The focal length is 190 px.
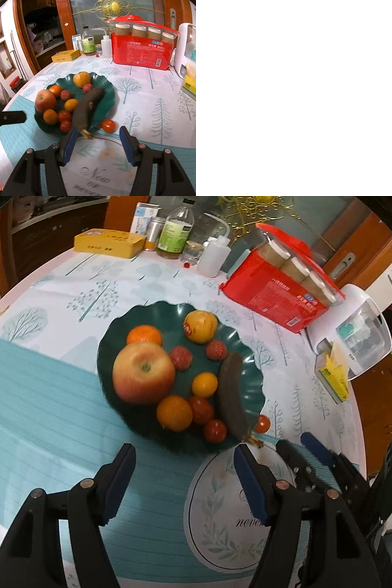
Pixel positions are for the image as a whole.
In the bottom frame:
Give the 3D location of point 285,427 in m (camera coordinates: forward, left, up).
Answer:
(0.304, -0.164, -0.063)

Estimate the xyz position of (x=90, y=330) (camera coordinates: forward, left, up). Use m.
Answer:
(0.232, 0.154, 0.094)

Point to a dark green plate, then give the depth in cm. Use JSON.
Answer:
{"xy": [250, 364], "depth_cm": 30.2}

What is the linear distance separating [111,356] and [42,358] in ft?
0.342

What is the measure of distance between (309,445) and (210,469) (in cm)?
13.3

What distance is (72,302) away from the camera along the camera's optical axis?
0.240 m

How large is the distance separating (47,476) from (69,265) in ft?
1.439

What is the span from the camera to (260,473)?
8.4cm

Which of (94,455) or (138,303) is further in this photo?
(138,303)

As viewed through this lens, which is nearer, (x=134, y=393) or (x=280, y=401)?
(x=134, y=393)

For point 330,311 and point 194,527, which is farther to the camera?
point 330,311

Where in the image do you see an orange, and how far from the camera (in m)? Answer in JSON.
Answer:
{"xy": [144, 335], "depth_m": 0.216}

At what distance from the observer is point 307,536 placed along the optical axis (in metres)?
0.222

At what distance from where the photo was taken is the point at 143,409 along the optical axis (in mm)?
198

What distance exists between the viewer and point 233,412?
0.219m

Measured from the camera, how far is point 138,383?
0.555 ft

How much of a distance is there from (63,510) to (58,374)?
19.1 centimetres

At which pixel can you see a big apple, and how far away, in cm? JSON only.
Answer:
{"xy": [144, 374], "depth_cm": 17.2}

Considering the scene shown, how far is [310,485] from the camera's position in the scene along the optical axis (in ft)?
0.417

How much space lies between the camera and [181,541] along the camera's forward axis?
161 millimetres

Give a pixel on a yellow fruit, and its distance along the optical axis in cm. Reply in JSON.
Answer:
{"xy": [200, 327], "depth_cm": 25.4}
